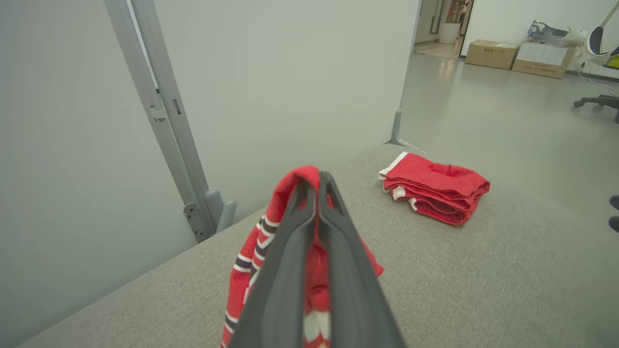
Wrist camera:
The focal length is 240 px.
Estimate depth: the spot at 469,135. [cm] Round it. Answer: 184
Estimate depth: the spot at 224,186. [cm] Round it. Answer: 69
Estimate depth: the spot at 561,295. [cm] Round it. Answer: 27
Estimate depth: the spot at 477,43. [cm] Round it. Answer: 357
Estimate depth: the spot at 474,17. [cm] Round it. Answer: 353
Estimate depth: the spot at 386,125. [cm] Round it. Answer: 119
